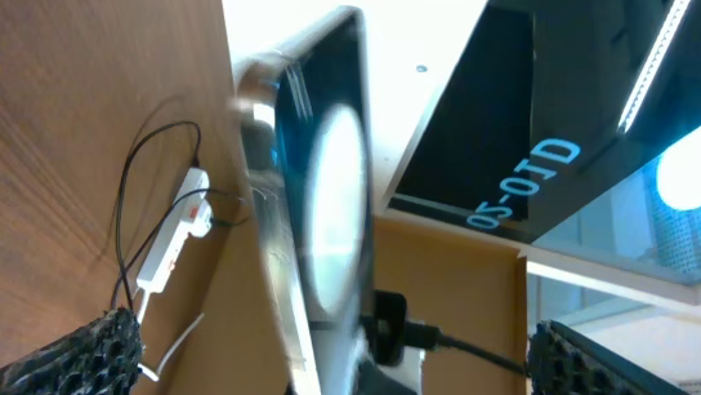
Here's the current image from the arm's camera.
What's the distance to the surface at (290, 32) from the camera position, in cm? About 67.7 cm.
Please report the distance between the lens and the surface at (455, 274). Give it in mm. Its depth is about 1100 mm.
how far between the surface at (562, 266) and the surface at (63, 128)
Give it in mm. approx 1177 mm
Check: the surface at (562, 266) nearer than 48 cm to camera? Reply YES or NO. NO
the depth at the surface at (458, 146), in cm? I'd say 85.5 cm.
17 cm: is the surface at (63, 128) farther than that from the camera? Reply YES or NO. YES
